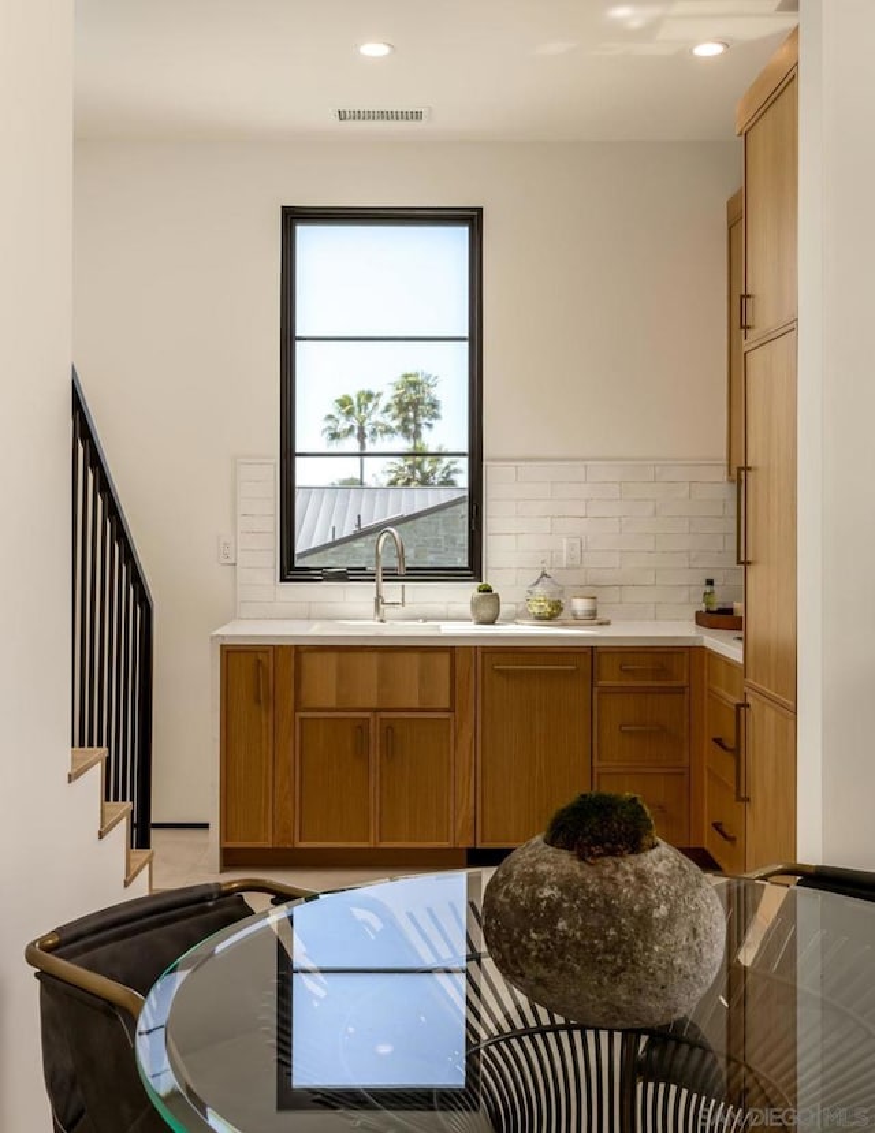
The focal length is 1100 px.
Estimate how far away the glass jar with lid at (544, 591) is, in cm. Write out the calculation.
Endpoints: (544, 567), (544, 622)
Real span ≈ 23.0 cm
Apparent span = 622 - 567 = 55 px
Depth = focal length × real span / apparent span = 1100 × 23.0 / 55 = 460.0 cm
